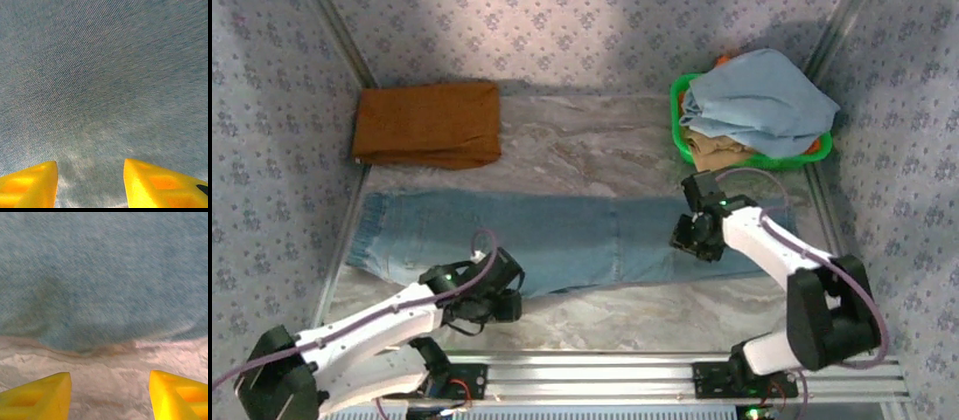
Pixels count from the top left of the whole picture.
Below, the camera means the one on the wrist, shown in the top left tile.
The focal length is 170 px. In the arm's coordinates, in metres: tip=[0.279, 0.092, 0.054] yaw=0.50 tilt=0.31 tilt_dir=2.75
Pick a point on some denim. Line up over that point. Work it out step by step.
Denim: at (88, 86)
Where the gripper would land: (100, 139)
Offset right in the image ≈ -0.008 m
Offset up in the image ≈ 0.041 m
Image right, in the arm's axes = (cos(yaw), sin(yaw)) = (cos(0.50), sin(0.50)) = (0.878, 0.479)
Image up, in the arm's axes = (-sin(yaw), cos(yaw)) = (-0.479, 0.878)
Move = offset right × image right + offset up × image up = -0.008 × (0.878, 0.479) + 0.041 × (-0.479, 0.878) = (-0.027, 0.032) m
New position = tip + move = (0.279, 0.092) + (-0.027, 0.032) = (0.252, 0.124) m
Distance to move = √((-0.027)² + 0.032²) = 0.042 m
Lined up already (within 0.02 m)? 0.042 ≥ 0.02, so no
